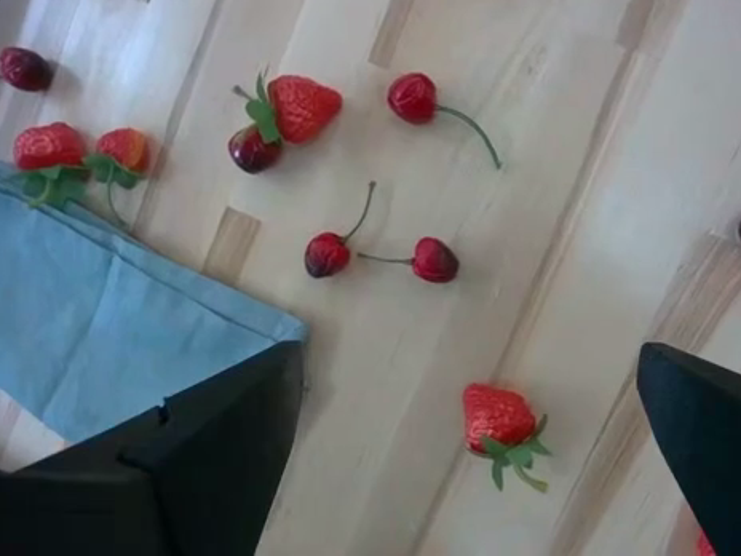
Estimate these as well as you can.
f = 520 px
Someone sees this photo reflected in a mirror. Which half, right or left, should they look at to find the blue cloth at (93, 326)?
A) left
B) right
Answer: B) right
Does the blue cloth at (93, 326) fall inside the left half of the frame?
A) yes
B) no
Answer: A) yes
